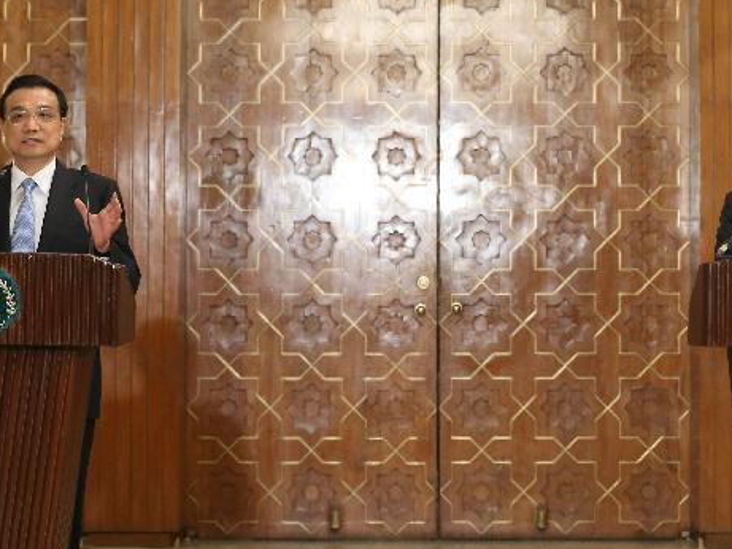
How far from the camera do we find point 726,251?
3699 millimetres

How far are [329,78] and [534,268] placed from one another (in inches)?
53.8

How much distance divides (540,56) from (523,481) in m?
2.08

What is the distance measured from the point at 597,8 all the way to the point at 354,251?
5.51 feet

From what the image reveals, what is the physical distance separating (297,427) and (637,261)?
72.4 inches

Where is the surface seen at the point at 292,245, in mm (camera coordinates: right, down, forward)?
(-355, -143, 7473)

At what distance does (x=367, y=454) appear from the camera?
7426 mm

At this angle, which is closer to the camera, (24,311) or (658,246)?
(24,311)

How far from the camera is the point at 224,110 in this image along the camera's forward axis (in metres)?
7.48

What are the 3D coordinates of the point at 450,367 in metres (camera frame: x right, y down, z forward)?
(0.41, 0.45, 7.43)

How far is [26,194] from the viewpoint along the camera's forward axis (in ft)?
14.1

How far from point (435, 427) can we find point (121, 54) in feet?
7.69

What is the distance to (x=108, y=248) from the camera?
425 cm

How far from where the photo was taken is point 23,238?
4300mm

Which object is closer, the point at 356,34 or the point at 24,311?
the point at 24,311

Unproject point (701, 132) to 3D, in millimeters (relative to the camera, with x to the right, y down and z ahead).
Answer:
(1597, -678, 7223)

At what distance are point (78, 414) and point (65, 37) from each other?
410 centimetres

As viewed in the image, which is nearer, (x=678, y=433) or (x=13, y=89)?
(x=13, y=89)

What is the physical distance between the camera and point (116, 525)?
23.8 ft

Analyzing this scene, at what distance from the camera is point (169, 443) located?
7.26m

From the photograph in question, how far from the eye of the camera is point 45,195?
14.1 ft
